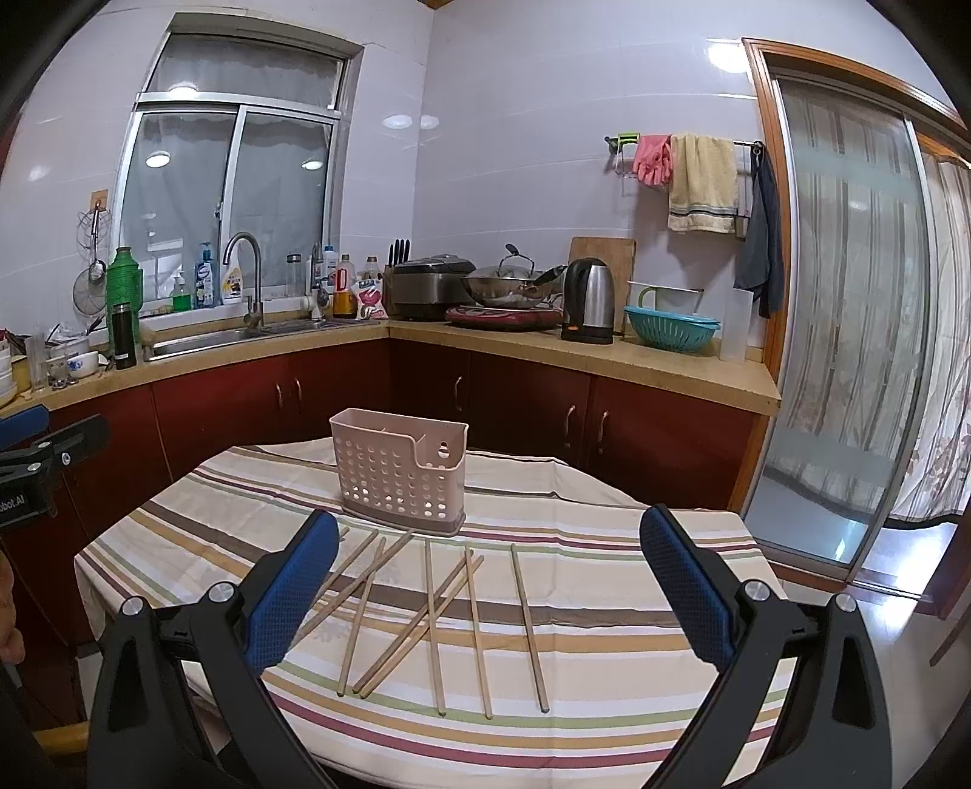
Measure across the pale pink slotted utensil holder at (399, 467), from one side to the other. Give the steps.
True size ≈ 15.7 cm
Opposite edges: (389, 525), (404, 416)
Size in pixels = √((404 − 389)² + (525 − 416)²) = 110 px
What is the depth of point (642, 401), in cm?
74.0
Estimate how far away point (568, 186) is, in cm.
125.6
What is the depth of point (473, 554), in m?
0.45
